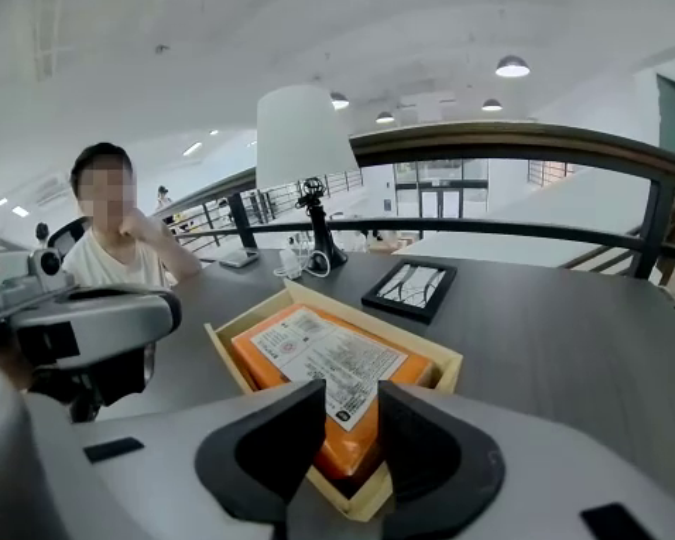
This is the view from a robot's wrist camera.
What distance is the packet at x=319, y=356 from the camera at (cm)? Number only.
14.9
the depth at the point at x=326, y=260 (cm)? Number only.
45.9
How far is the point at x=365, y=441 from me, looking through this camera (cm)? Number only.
9.3
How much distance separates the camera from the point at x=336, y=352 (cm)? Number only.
15.1
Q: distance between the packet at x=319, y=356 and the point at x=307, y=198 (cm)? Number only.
37.4
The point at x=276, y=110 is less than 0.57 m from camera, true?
yes
